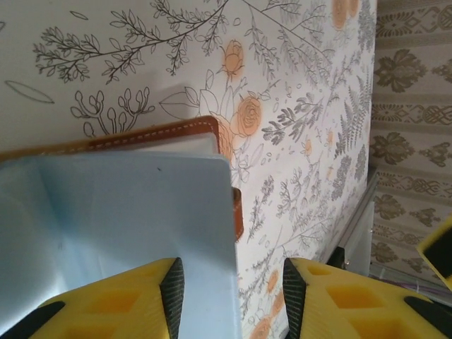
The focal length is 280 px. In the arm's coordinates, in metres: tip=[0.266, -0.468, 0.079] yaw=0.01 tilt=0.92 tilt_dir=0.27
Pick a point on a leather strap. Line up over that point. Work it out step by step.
Leather strap: pixel (201, 125)
Going straight down, the gripper lands at: (218, 263)
Offset right in the picture: about 0.045 m, after correcting for the viewing angle (in raw pixels, the point is left of the landing spot)
Offset up in the picture: about 0.044 m
Picture right, in the arm's axes = (cos(yaw), sin(yaw)) = (cos(0.01), sin(0.01)) = (1.000, 0.010)
Picture up, in the arm's axes = (-sin(yaw), cos(yaw)) = (-0.010, 1.000)
Move = offset right * picture right + offset up * picture up = 0.045 * (1.000, 0.010) + 0.044 * (-0.010, 1.000) = (0.045, 0.044) m
New position = tip + move = (0.266, -0.468) + (0.045, 0.044) = (0.311, -0.424) m
Distance to move = sqrt(0.045^2 + 0.044^2) = 0.063 m
Lined up before moving (within 0.02 m)? 0.063 >= 0.02, so no
